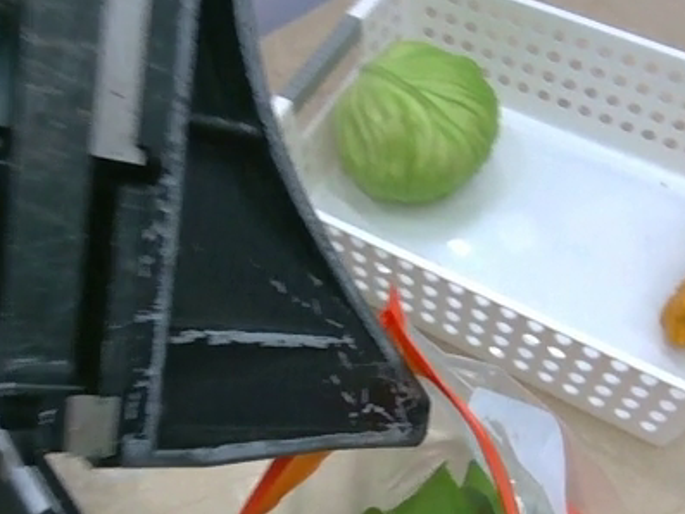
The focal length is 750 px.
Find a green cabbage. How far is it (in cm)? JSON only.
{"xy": [414, 118], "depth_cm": 42.8}
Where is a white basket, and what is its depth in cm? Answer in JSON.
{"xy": [537, 268], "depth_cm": 47.1}
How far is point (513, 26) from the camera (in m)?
0.48
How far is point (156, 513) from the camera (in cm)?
41.6
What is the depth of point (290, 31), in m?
0.59
